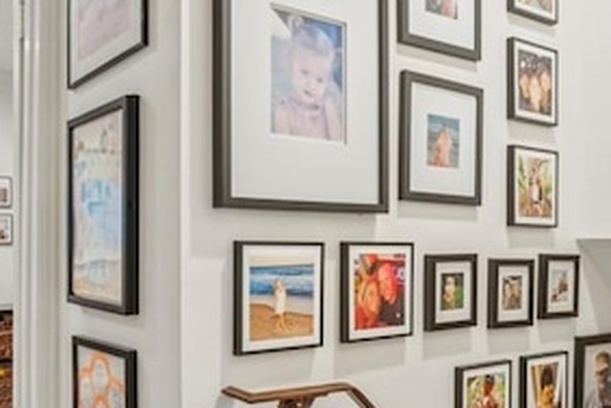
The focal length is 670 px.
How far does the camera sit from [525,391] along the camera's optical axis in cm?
217

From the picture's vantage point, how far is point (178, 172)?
55.4 inches

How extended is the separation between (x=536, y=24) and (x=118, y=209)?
4.92ft

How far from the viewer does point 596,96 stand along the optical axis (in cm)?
248

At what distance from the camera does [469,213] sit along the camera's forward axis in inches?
80.2

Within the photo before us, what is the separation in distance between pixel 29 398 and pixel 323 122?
4.07ft

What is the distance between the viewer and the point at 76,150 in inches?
72.1

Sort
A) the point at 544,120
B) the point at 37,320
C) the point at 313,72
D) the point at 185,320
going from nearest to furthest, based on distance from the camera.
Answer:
the point at 185,320
the point at 313,72
the point at 37,320
the point at 544,120

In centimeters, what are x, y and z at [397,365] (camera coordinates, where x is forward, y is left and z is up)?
(180, -24, -43)

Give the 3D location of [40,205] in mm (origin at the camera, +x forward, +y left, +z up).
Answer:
(1937, 804, -4)

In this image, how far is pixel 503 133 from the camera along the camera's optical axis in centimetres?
218

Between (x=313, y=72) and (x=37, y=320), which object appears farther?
(x=37, y=320)

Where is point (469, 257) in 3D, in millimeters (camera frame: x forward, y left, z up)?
(2010, -459, -160)

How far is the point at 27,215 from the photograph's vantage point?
198 cm

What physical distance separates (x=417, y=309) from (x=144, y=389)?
2.55 ft

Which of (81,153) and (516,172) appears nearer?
(81,153)

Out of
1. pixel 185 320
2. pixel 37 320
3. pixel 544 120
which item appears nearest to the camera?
pixel 185 320

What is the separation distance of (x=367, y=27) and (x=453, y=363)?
96cm

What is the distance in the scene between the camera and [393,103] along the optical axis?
71.8 inches

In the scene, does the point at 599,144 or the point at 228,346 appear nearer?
the point at 228,346

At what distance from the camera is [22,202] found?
2.00 meters

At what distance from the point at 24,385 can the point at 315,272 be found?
1.05 meters

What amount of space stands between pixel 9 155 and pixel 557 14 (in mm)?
4227
